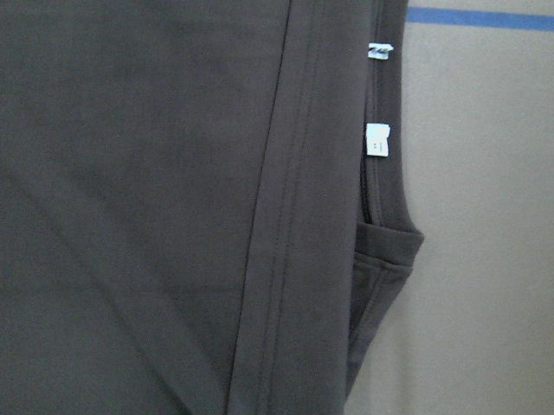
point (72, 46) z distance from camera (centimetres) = 23.1
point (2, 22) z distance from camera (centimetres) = 23.3
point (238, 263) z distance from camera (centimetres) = 21.5
